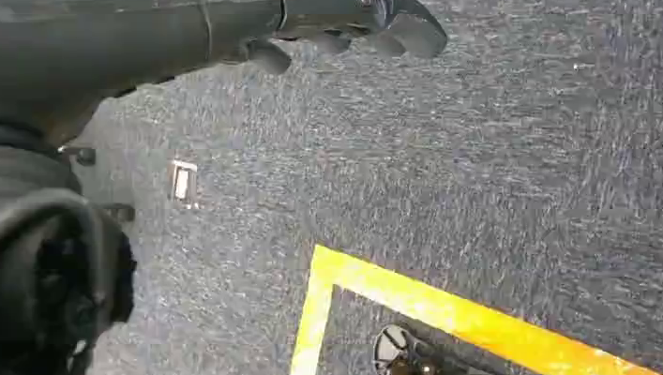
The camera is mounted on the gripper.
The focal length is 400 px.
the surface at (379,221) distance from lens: 0.682 meters
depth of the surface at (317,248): 0.764 meters
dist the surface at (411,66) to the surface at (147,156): 0.852 meters
